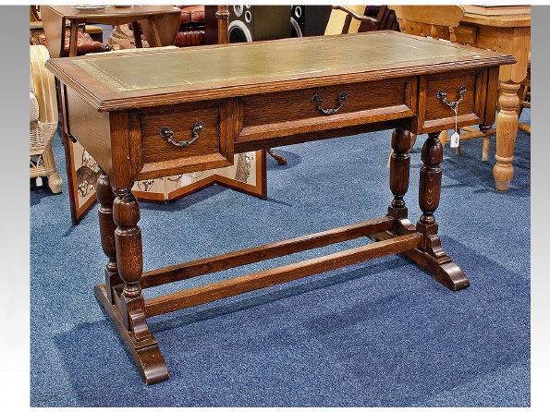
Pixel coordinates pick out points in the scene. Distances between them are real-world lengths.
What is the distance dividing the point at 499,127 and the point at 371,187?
0.73 metres

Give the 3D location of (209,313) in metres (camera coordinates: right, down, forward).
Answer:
(-0.24, 0.40, 2.66)

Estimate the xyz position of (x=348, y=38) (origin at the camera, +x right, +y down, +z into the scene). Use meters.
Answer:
(0.29, -0.67, 2.87)

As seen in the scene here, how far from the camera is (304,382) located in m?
2.25

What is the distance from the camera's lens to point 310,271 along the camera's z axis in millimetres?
2659

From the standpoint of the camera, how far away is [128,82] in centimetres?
209

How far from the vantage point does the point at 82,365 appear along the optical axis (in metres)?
2.35

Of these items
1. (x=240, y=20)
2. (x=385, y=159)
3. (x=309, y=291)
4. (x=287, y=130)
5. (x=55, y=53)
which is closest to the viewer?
(x=287, y=130)

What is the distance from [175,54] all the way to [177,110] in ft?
1.98

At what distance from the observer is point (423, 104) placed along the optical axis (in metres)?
2.40

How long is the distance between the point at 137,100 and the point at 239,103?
0.32m

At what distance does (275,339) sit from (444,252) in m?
0.84

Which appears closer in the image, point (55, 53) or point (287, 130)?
point (287, 130)

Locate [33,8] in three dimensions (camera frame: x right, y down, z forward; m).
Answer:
(-2.34, -1.91, 7.01)

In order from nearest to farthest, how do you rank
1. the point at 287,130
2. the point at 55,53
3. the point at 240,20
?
the point at 287,130
the point at 55,53
the point at 240,20

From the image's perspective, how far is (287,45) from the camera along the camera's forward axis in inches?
106

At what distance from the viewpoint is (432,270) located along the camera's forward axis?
9.52ft

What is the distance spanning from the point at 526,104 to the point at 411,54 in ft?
8.36

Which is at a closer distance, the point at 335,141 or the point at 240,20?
the point at 335,141

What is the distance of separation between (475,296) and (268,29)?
4.18 metres

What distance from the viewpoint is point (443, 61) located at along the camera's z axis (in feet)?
7.82

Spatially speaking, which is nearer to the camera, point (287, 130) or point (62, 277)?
point (287, 130)

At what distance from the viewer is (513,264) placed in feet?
9.80
